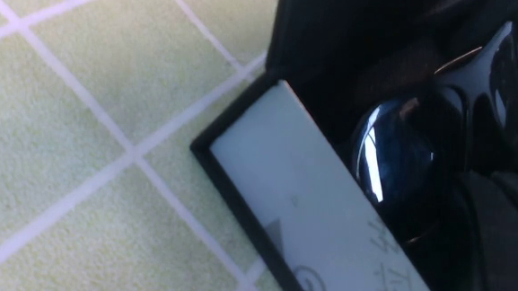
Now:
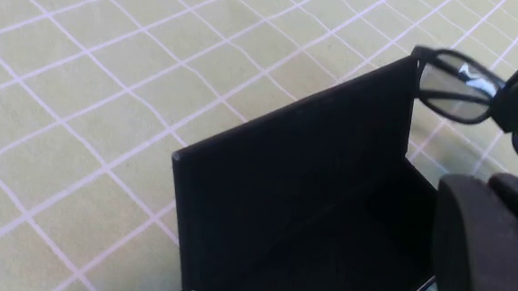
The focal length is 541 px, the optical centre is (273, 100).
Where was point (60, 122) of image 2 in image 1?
out of view
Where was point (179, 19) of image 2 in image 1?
out of view
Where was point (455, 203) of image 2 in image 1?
on the gripper
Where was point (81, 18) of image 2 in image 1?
out of view
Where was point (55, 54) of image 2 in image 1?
out of view
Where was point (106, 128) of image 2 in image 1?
out of view
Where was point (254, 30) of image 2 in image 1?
out of view
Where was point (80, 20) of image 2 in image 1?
out of view
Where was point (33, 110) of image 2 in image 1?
out of view
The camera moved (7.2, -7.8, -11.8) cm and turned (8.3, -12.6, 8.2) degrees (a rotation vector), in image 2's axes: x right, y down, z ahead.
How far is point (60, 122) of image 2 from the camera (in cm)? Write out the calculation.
Match in image 1: out of view, so can't triangulate
Estimated depth ≈ 34.0 cm
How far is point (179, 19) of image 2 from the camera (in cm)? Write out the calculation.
Match in image 1: out of view, so can't triangulate
Estimated depth ≈ 44.8 cm
